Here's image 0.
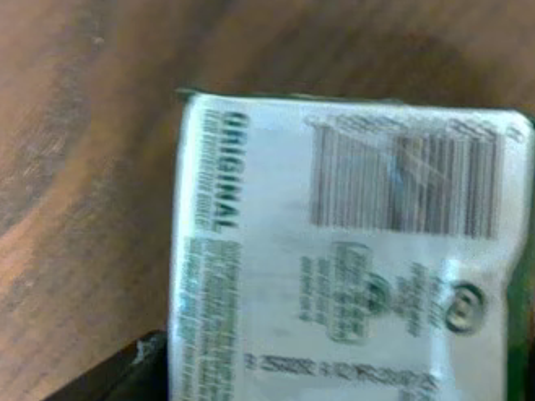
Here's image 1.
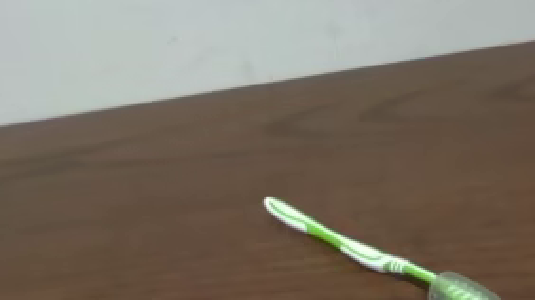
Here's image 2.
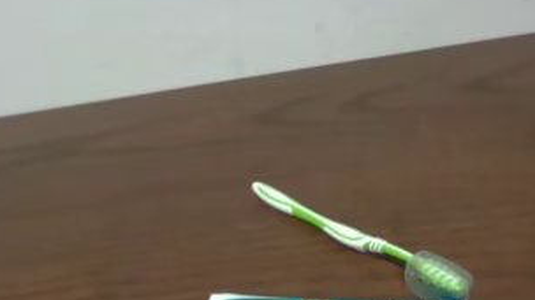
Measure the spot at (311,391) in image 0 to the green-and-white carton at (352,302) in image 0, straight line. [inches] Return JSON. {"estimate_in": 0.6}
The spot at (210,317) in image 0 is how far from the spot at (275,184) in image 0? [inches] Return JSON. {"estimate_in": 0.9}
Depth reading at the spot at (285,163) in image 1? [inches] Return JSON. {"estimate_in": 19.1}
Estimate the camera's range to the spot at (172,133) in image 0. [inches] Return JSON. {"estimate_in": 4.4}
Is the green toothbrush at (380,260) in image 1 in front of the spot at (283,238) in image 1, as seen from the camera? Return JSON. {"estimate": true}
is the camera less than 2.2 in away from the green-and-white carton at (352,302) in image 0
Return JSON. {"estimate": false}
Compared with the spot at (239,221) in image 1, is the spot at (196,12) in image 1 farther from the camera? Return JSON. {"estimate": true}
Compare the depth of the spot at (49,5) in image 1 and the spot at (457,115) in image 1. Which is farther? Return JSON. {"estimate": "spot at (49,5) in image 1"}
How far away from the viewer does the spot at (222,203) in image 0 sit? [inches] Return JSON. {"estimate_in": 3.1}
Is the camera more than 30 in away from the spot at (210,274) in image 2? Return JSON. {"estimate": false}
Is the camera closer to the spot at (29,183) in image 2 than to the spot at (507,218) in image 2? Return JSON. {"estimate": false}
